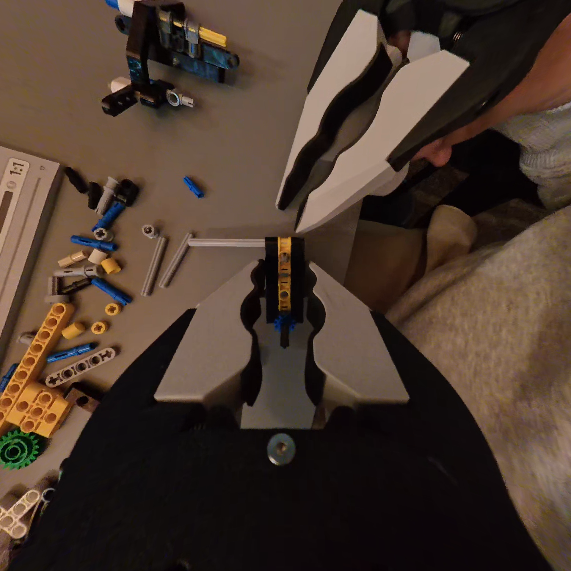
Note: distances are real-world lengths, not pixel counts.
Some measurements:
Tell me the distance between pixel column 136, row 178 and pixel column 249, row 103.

95 millimetres.

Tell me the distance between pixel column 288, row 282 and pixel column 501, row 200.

286 millimetres.

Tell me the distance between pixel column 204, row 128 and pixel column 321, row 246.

115 millimetres.

